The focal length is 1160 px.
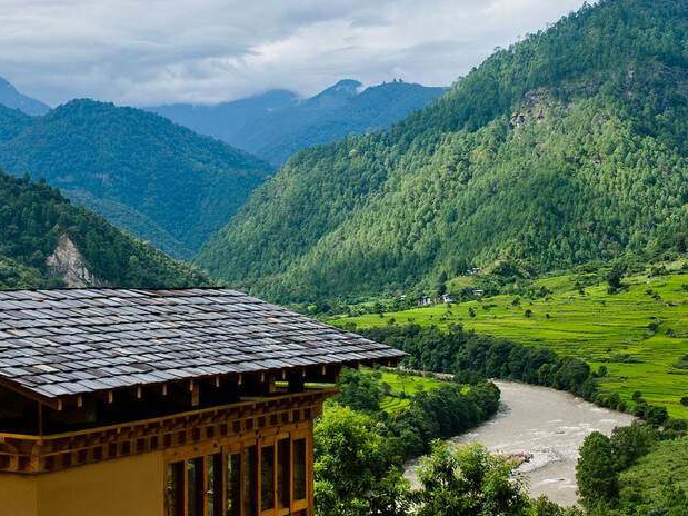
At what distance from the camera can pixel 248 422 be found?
13420 mm

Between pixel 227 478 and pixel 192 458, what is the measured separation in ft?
2.63

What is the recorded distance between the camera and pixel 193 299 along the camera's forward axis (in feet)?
50.0

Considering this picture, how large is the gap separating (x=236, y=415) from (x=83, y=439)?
2.56 meters

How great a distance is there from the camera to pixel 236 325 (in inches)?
566

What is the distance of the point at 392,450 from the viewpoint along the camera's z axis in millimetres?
23935

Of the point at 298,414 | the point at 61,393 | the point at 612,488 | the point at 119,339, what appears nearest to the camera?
the point at 61,393

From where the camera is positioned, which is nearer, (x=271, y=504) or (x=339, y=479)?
(x=271, y=504)

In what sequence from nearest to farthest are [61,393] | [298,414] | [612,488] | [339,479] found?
[61,393] < [298,414] < [339,479] < [612,488]

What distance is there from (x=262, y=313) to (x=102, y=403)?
4738 mm

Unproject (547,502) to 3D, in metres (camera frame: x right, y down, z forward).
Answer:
(5.39, 6.49, 31.16)

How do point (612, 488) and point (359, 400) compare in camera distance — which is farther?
point (359, 400)

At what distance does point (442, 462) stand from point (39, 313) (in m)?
10.3

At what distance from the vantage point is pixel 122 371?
36.3 feet

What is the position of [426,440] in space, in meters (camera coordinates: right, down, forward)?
(5.08, 11.39, 72.67)

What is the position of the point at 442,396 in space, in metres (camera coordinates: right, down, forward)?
(6.58, 9.27, 78.17)

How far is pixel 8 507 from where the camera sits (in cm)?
1074

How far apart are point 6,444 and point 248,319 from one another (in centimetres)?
475

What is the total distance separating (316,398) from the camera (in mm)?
14589

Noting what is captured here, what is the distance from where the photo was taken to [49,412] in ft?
35.2

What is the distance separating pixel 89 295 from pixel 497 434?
2575 inches

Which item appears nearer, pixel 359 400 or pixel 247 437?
pixel 247 437

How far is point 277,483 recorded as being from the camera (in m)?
14.3
